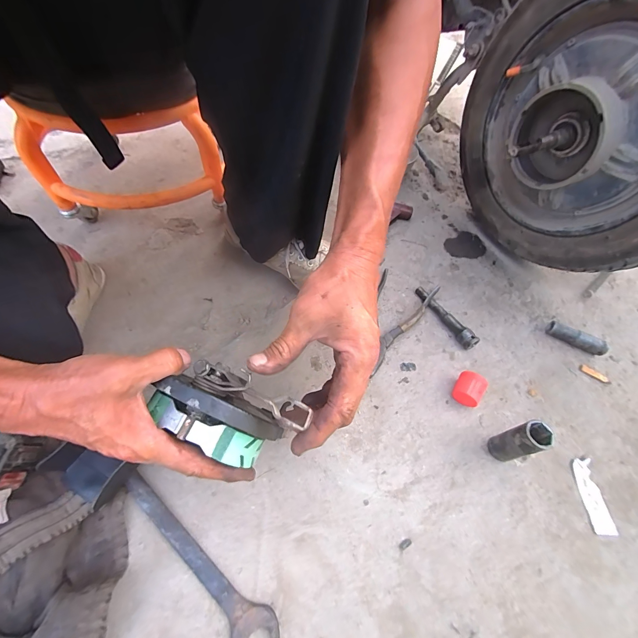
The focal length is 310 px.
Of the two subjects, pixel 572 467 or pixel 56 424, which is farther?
pixel 572 467

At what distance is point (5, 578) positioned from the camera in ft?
0.866

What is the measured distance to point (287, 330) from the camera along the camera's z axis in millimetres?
245

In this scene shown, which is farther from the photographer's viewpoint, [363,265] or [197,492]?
[197,492]

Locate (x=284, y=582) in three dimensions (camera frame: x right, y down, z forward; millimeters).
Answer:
(-34, 259, 309)

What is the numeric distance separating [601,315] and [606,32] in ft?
1.264

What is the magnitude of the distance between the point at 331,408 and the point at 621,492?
1.331 feet

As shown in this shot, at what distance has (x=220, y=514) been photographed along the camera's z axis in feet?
1.087

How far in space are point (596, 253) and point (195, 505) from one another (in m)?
0.600

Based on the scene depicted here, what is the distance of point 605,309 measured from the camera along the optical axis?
52.9 cm

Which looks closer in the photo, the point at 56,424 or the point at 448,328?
the point at 56,424

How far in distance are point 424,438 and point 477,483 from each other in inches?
2.87

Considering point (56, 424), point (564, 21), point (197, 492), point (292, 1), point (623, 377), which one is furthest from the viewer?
point (623, 377)

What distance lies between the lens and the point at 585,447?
0.398 m

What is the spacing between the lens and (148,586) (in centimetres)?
30.2

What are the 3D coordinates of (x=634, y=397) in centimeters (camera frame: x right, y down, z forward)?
(44.6, 11.1, 44.5)

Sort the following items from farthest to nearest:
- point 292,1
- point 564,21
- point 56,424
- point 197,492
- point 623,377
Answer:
point 623,377 > point 564,21 > point 197,492 > point 56,424 > point 292,1

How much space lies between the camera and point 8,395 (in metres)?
0.206

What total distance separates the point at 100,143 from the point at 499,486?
568 millimetres

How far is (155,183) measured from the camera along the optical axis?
0.600m

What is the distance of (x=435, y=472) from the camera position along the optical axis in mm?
371

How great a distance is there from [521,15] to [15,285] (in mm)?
667

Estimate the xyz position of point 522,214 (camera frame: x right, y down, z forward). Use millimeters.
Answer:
(342, -176, 528)
